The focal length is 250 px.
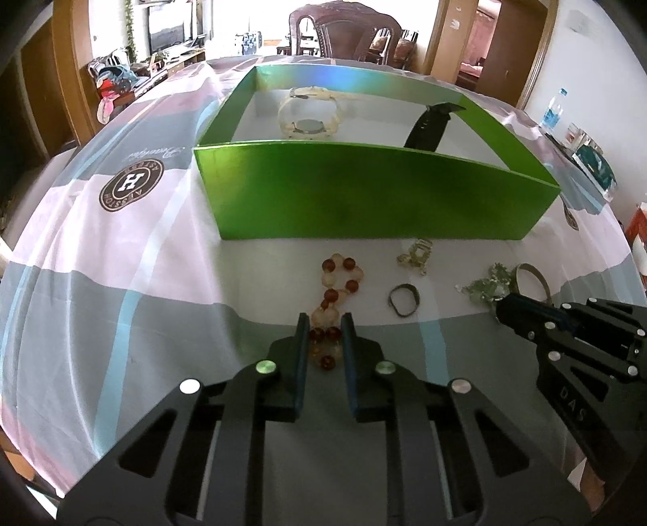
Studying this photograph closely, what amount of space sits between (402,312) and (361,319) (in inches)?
1.05

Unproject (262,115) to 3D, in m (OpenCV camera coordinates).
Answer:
(-0.077, -0.175, 0.269)

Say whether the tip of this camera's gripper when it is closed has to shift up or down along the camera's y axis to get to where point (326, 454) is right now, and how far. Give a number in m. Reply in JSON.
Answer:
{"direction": "down", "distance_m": 0.063}

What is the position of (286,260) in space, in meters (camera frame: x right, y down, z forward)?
(-0.024, 0.003, 0.157)

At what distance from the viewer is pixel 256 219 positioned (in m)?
0.147

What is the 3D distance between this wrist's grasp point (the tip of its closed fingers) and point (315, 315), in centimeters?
0.8

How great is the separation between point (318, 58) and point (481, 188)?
2.231 ft

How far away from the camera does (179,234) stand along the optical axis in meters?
0.162

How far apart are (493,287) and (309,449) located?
0.165 meters

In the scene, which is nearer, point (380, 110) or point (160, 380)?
point (160, 380)

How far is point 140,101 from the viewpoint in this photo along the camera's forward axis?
0.354 m

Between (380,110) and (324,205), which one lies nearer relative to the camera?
(324,205)

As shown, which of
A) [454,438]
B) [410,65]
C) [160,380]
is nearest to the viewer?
[454,438]

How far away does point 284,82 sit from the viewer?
24.0cm

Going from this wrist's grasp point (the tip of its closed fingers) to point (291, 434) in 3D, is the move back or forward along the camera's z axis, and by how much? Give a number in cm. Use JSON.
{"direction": "back", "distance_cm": 3.2}

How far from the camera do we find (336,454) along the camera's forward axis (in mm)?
94

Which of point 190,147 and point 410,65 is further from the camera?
point 410,65

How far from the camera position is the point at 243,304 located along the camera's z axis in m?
0.137

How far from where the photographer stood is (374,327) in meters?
0.138

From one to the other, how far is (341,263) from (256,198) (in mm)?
66

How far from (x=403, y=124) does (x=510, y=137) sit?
0.151m

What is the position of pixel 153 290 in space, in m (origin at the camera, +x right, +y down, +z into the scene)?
(-0.112, 0.022, 0.134)

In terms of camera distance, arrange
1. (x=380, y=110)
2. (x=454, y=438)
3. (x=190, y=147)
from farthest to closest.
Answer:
(x=380, y=110), (x=190, y=147), (x=454, y=438)

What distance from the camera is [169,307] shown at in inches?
5.10

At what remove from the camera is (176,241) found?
6.23 inches

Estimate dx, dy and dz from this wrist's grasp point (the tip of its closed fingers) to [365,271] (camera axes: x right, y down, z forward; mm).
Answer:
(27, -25, 28)
